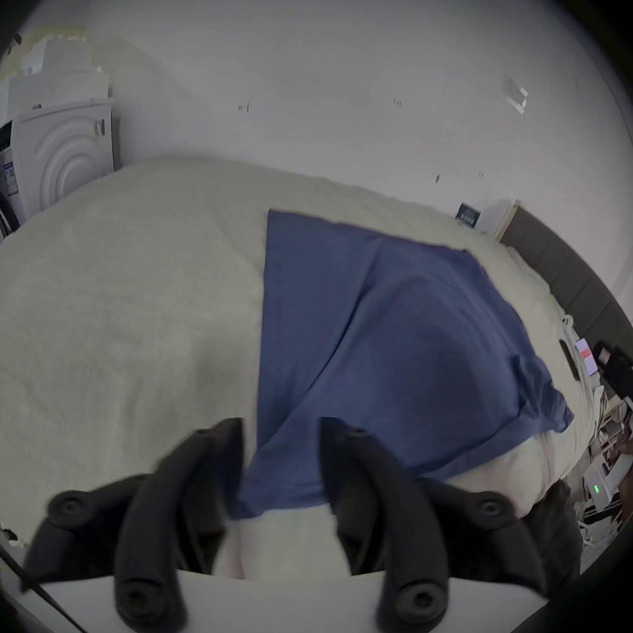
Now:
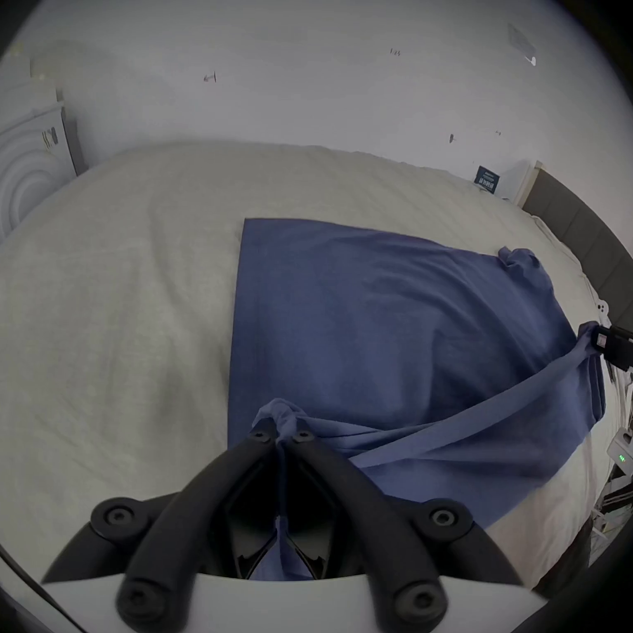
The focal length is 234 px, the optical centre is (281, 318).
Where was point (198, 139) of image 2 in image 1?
[225, 158]
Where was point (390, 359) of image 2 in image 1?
[363, 294]
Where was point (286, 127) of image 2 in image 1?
[299, 159]
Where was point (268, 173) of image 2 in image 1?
[287, 194]
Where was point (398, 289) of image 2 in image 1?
[370, 266]
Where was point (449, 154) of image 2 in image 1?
[434, 191]
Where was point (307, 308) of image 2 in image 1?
[317, 265]
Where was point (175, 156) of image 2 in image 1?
[210, 169]
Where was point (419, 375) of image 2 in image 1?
[381, 304]
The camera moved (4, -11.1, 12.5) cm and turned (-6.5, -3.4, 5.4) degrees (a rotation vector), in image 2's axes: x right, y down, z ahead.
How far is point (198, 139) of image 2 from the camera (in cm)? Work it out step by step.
Match in image 1: (225, 158)
Lens distortion: too large to triangulate
Estimated depth ≈ 68.2 cm
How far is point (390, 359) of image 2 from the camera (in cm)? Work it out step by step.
Match in image 1: (363, 294)
Lens distortion: too large to triangulate
Estimated depth ≈ 17.2 cm
